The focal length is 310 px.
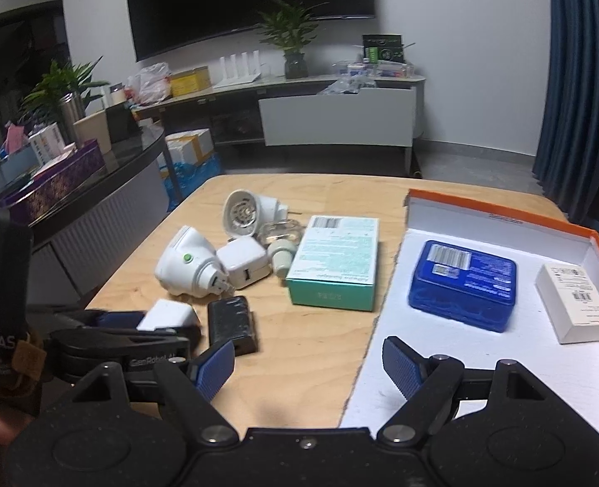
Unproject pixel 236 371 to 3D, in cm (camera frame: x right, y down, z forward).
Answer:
(-4.6, 9.1, 21.0)

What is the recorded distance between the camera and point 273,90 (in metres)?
1.204

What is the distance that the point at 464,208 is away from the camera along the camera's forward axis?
0.937ft

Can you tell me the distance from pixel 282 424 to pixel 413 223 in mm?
241

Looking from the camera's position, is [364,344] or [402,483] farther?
[364,344]

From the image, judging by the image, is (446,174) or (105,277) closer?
(105,277)

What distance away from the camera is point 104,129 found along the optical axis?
604mm

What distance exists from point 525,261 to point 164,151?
79.4cm

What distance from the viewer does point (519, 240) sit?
0.269 m

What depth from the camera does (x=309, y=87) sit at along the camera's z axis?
1.160 m

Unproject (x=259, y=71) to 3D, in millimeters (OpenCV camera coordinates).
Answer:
(-204, -877, 1406)

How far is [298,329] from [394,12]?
1.533m

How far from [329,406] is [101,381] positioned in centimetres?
14.9

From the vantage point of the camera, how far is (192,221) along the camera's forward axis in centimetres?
40.1

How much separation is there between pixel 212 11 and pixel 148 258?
60.63 inches

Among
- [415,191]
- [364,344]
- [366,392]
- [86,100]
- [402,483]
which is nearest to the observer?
[402,483]

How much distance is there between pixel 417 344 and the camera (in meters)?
0.207

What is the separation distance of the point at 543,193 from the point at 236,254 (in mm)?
1472

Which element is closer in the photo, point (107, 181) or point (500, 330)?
point (500, 330)

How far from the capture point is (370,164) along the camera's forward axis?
141.2 centimetres

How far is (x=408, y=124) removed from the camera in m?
1.050

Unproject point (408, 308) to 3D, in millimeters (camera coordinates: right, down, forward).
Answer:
(88, 51, 237)

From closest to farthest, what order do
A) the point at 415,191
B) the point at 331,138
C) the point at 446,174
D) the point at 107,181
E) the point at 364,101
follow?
the point at 415,191 < the point at 107,181 < the point at 364,101 < the point at 331,138 < the point at 446,174
